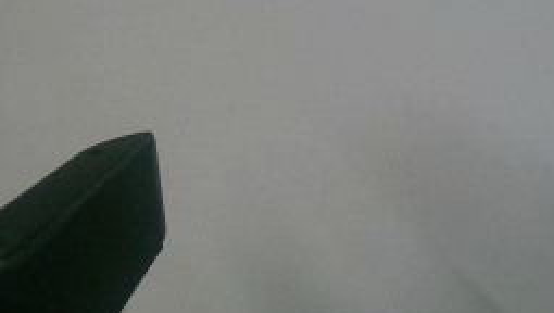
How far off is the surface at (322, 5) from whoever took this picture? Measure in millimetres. About 214 mm from the camera.
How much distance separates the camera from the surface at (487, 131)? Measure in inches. It's about 6.0 in away.
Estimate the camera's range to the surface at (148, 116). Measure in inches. 7.6 in or so.
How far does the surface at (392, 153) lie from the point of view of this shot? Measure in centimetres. About 15.7 cm from the camera.
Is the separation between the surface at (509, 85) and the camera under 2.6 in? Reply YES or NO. NO
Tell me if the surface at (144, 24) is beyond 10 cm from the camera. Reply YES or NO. YES
